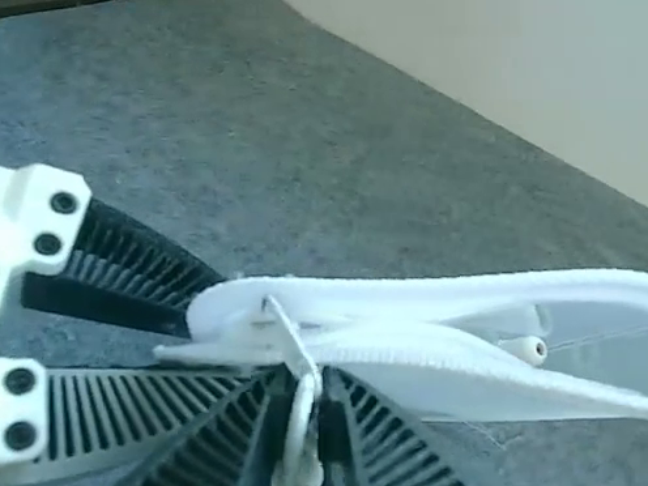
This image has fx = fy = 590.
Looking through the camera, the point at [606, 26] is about 45.0 cm away.
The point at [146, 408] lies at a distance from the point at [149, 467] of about 4.5 cm.
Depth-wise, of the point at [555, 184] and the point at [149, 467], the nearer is the point at [149, 467].
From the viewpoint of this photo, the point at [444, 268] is 39.5 cm away.
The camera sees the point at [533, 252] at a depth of 41.6 cm.
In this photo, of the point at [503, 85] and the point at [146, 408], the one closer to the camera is the point at [146, 408].
